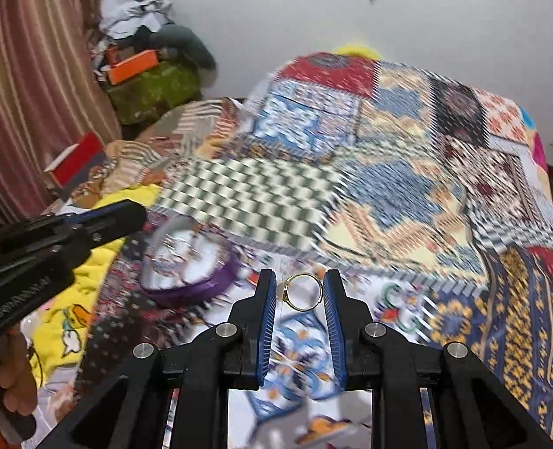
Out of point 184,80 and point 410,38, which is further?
point 184,80

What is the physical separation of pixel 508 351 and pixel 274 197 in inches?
11.38

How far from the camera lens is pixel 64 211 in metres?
0.650

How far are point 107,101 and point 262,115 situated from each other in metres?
1.456

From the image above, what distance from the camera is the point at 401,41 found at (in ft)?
3.254

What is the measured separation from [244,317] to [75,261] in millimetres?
85

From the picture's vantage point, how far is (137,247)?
31.6cm

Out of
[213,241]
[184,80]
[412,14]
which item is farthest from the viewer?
[184,80]

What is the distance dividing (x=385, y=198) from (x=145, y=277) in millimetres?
266

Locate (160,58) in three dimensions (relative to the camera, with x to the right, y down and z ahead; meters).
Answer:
(-0.667, -0.910, 1.202)

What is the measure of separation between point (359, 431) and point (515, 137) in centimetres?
68.4

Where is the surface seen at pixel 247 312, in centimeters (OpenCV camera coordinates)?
(-1.0, 3.0, 9.0)

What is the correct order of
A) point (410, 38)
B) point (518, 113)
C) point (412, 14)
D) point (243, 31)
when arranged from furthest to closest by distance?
point (243, 31) > point (410, 38) > point (412, 14) > point (518, 113)

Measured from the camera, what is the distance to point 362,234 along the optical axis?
25.8 centimetres

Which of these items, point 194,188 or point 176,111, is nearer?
point 194,188

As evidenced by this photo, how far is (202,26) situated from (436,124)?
1.485 m

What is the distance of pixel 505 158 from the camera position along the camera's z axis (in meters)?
0.423

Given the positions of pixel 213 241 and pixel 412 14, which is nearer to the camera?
pixel 213 241

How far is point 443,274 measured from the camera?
0.208m

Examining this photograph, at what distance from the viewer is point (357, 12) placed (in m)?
0.963

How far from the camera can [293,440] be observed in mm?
157

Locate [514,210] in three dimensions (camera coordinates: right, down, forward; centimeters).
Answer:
(42.1, -1.9, 34.4)

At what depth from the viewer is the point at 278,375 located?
19.7 cm
